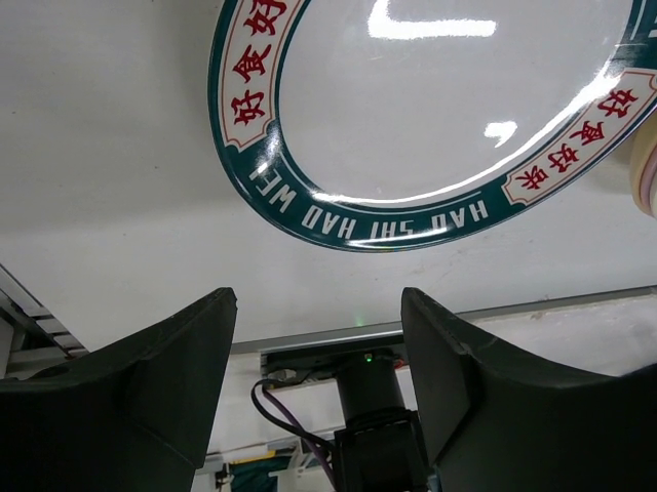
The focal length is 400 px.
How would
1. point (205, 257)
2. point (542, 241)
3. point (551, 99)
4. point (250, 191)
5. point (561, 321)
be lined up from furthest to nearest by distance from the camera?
point (561, 321) > point (542, 241) > point (205, 257) > point (551, 99) > point (250, 191)

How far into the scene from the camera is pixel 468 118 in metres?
0.180

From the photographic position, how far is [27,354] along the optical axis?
0.337 m

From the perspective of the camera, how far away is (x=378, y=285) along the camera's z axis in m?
0.307

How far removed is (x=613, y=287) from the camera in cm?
42.1

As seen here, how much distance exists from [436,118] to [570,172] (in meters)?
0.075

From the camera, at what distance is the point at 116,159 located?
163 millimetres

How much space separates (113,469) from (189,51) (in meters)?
0.123

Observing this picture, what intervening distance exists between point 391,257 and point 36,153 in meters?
0.201

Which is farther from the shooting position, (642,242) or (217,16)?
(642,242)

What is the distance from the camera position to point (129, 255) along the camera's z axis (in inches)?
8.57

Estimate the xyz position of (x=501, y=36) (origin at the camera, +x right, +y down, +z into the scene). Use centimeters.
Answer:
(6.4, -8.1, 14.9)

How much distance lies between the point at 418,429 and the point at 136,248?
275 mm

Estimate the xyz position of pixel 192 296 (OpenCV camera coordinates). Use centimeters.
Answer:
(-9.2, 3.0, 26.6)

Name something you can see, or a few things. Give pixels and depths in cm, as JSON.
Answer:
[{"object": "white plate", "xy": [441, 103], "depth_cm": 17.0}]

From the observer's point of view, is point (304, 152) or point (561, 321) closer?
point (304, 152)

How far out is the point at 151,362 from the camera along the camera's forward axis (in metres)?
0.083

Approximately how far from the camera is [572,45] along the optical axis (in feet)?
0.519
